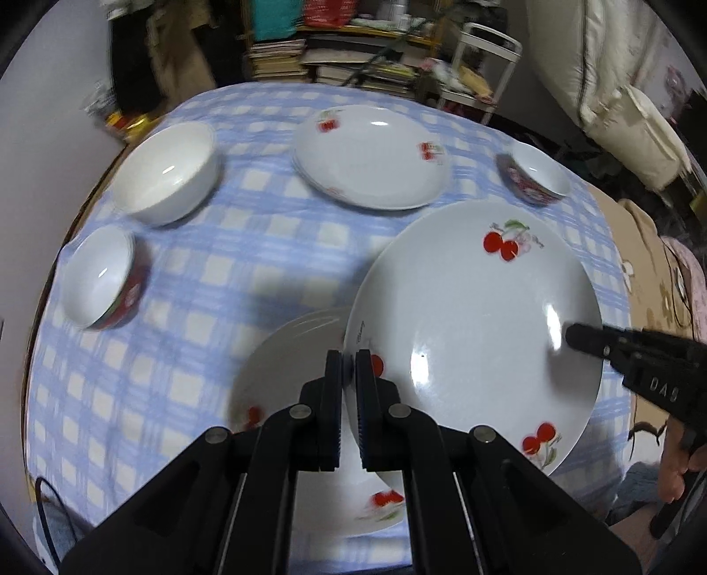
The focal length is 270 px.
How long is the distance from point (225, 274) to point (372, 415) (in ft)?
0.680

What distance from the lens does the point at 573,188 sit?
0.372 metres

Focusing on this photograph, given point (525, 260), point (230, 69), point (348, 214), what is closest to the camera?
point (525, 260)

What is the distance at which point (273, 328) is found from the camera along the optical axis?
0.739ft

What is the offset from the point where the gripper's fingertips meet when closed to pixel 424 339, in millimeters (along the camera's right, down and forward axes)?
(43, -5, 22)

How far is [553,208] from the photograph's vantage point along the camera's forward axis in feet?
1.071

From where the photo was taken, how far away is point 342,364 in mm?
114

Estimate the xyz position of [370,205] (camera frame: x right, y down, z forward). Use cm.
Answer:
(2.1, -8.2, 26.4)

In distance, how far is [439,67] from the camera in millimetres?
669

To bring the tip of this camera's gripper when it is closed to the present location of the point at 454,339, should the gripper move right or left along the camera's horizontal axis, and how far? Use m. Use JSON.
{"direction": "right", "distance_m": 0.063}

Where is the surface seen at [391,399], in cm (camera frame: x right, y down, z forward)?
(1.4, 3.8, 8.8)

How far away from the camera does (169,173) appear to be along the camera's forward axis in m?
0.266

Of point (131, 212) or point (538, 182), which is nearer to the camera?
point (131, 212)

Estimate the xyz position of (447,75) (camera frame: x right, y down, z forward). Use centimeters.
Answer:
(32.3, -69.8, 65.5)

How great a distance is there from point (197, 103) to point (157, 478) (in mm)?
585

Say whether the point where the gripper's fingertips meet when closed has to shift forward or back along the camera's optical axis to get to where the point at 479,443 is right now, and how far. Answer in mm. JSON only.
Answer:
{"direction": "back", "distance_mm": 70}

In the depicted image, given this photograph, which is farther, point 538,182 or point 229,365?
point 538,182

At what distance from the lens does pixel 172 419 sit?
0.597 ft

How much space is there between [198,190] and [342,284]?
0.565ft

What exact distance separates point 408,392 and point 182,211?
0.858 feet

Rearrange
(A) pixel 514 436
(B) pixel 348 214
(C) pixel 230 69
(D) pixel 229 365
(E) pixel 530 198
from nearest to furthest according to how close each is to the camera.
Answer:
(A) pixel 514 436
(D) pixel 229 365
(B) pixel 348 214
(E) pixel 530 198
(C) pixel 230 69

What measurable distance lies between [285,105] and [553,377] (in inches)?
18.85

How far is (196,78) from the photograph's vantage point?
2.209 feet

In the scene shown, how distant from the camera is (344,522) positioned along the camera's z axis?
0.159 m

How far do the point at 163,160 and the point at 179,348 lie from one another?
0.230 meters

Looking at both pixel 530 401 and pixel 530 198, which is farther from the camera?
pixel 530 198

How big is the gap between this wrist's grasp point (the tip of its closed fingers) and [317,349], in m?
0.074
